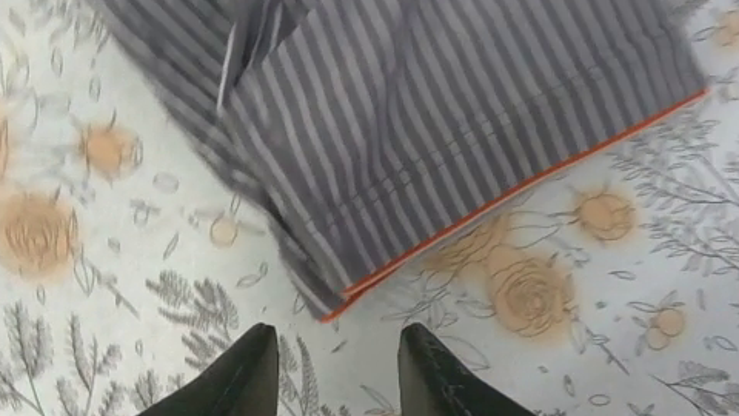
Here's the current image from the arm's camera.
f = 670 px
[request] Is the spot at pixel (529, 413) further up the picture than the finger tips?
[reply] No.
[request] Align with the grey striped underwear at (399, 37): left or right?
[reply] Right.
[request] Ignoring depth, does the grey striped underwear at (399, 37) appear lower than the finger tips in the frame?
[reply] No.
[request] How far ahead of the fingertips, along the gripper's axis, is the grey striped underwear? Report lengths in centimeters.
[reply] Around 12.4 cm.
